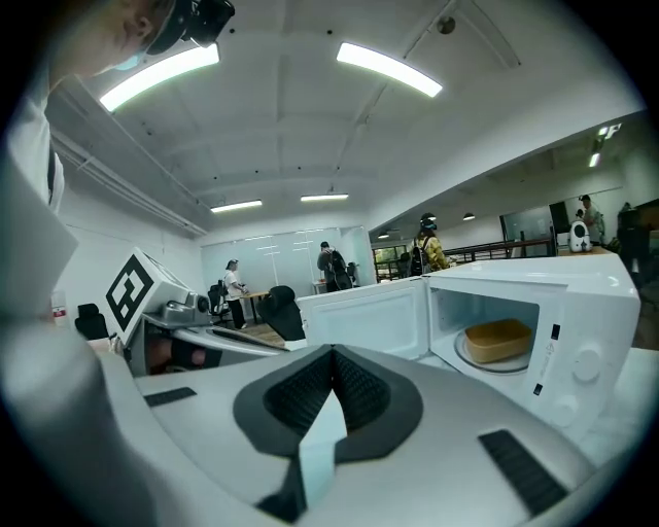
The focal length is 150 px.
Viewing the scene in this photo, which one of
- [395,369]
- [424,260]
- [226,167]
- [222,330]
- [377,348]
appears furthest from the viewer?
[226,167]

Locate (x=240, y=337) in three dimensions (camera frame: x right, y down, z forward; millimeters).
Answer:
(-105, 81, 151)

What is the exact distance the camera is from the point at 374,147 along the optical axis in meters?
3.107

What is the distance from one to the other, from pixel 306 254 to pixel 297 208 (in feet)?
4.944

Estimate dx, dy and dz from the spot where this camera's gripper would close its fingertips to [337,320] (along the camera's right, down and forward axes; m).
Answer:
(0.018, 0.095, 0.294)

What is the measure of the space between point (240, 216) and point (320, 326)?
16.323 feet

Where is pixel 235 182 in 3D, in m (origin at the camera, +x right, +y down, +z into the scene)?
(-2.568, -2.176, 3.388)

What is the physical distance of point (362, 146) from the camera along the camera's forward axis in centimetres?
305.7

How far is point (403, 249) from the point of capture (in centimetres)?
518.3

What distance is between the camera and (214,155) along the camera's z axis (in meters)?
2.345

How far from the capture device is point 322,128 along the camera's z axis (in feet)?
7.997

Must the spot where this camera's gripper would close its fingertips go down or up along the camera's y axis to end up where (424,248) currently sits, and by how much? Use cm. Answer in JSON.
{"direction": "up", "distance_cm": 25.3}

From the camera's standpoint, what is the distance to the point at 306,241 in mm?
4652

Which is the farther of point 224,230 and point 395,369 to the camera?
point 224,230

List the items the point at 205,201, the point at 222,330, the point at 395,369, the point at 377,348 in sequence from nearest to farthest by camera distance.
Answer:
the point at 395,369 → the point at 222,330 → the point at 377,348 → the point at 205,201

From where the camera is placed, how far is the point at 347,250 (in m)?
5.086

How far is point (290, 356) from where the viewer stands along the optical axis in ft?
0.272

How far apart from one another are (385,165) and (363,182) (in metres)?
1.012

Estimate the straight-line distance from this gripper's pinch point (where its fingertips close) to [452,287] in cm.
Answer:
33.4

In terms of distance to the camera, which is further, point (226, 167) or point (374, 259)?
point (374, 259)

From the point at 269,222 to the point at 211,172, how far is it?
2.092 metres

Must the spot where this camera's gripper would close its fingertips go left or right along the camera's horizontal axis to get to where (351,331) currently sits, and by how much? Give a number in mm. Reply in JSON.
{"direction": "right", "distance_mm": 58}

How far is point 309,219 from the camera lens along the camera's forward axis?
4723mm

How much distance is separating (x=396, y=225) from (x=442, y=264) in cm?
387.5

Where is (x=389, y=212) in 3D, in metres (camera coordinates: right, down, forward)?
(1.641, -1.528, 4.196)

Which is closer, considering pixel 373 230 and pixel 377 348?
pixel 377 348

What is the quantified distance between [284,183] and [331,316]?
4565mm
